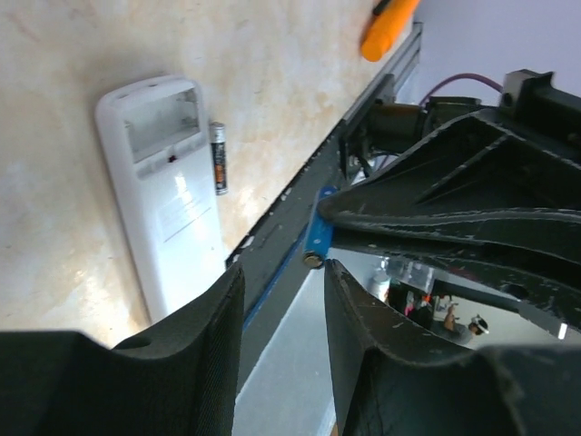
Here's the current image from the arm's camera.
What is the lateral distance, with direction, from the gripper tips to the blue battery?
13 millimeters to the right
What forward distance along the tool axis separates the fingertips from the blue battery?
14 millimeters
